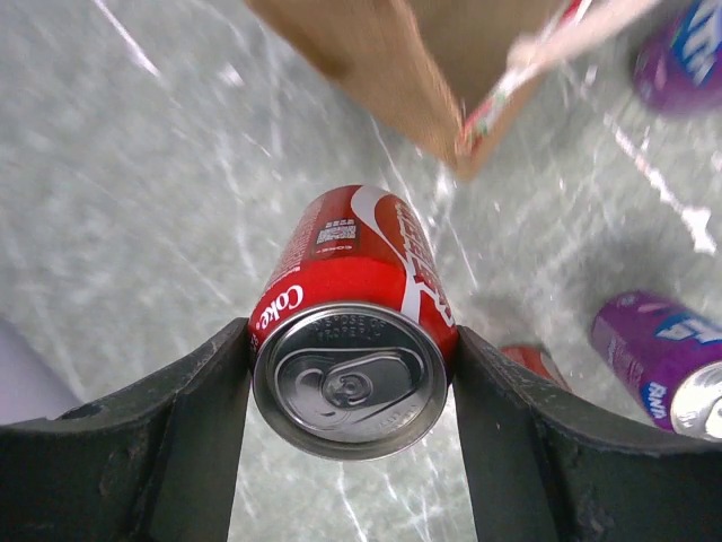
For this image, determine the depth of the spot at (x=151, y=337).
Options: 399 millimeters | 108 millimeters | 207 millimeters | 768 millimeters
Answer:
399 millimeters
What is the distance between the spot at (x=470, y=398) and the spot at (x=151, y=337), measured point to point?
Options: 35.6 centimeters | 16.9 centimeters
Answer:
35.6 centimeters
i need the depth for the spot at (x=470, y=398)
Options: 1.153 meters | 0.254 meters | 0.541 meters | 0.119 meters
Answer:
0.119 meters
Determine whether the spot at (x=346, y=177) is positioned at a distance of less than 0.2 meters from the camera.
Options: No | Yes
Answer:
No
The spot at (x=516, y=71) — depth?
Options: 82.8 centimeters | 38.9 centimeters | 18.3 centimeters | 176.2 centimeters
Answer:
18.3 centimeters
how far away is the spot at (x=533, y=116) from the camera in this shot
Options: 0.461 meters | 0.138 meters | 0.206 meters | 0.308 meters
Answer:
0.308 meters
